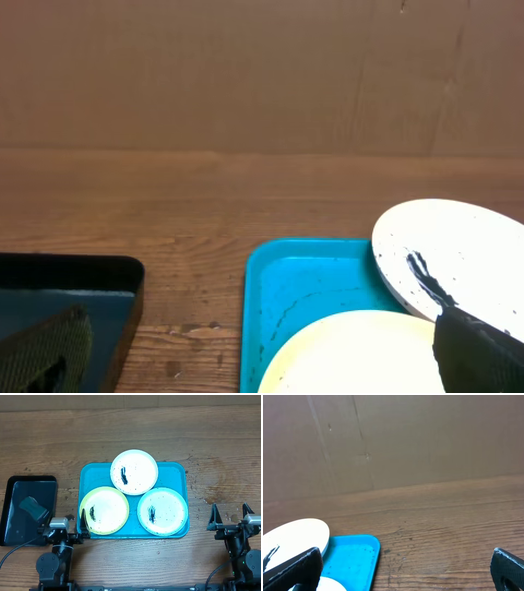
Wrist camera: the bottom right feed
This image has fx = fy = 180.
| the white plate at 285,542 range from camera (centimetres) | 42.0 |
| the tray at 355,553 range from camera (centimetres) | 36.7 |
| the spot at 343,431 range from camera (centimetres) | 57.5 |
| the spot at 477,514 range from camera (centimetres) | 40.9 |
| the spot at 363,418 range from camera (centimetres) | 55.0 |
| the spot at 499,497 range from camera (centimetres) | 45.9 |
